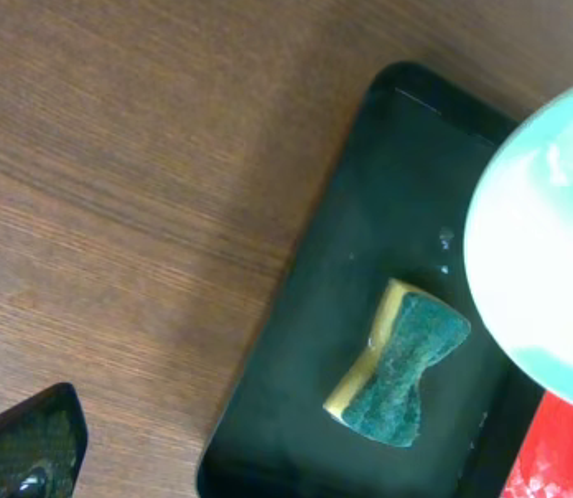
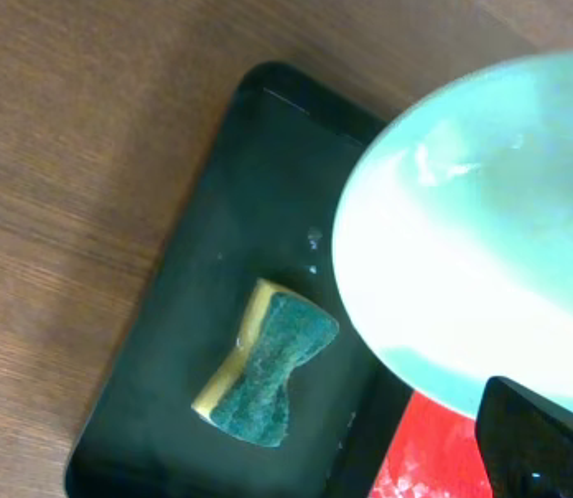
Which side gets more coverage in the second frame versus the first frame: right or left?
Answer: right
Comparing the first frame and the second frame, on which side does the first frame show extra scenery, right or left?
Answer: left
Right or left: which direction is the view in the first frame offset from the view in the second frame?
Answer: left
